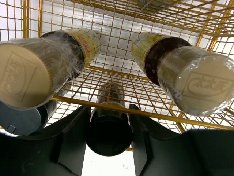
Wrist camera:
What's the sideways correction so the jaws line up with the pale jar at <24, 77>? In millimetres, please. 30 millimetres to the left, more or less.
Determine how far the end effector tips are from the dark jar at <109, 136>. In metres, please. 0.046 metres in a straight line.
